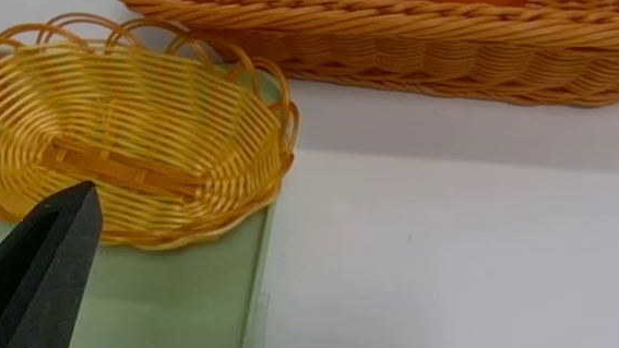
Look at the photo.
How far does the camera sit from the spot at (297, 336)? Somewhere near 32.3 cm.
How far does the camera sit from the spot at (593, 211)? Somewhere near 35.0 cm.
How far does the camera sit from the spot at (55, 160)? Somewhere near 35.8 cm.
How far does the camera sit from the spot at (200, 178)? Somewhere near 35.4 cm.
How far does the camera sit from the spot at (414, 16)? Somewhere near 30.4 cm.
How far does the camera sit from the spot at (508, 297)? Somewhere near 32.8 cm.
